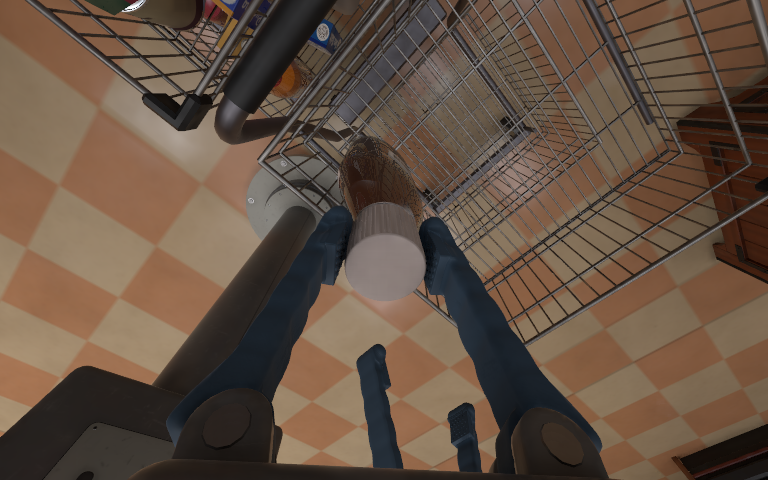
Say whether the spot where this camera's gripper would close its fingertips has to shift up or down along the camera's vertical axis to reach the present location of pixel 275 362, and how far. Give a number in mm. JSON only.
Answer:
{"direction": "down", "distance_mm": 39}

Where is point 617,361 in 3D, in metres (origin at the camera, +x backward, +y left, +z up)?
(-1.971, -1.616, -0.841)

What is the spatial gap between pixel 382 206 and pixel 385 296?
52 millimetres

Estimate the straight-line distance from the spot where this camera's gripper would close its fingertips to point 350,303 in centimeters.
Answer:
155.7

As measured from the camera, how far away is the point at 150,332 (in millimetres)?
1733

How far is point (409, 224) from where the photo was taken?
15.7 centimetres

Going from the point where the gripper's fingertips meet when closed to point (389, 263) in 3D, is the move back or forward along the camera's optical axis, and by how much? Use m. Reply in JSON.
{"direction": "back", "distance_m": 0.033}

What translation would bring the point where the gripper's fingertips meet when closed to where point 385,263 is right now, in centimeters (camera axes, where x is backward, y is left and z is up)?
(3.3, -0.1, -1.4)

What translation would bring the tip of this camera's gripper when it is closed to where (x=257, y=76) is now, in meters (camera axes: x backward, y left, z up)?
(-0.070, 0.110, 0.139)

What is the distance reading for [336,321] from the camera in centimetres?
173.5

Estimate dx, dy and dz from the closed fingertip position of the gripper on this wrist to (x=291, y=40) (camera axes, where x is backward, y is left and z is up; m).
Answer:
(-0.061, 0.077, 0.164)

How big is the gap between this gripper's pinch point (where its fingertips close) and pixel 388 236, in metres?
0.04

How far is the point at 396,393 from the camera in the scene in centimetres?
206.0

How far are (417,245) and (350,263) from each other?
0.114 feet

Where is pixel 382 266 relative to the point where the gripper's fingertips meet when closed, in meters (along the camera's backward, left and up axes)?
(0.033, 0.001, -0.016)

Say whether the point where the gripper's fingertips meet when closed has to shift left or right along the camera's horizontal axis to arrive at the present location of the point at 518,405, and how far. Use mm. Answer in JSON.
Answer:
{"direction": "right", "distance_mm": 39}

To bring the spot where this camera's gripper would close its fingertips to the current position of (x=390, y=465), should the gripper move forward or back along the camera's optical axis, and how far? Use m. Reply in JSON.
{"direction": "forward", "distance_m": 0.028}

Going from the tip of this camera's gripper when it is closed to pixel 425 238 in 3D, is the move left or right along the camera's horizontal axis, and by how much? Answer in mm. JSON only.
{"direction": "right", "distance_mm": 24}

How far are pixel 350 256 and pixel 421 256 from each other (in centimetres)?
3.5

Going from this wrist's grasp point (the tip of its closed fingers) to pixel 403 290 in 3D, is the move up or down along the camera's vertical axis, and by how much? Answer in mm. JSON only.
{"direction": "down", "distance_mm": 29}
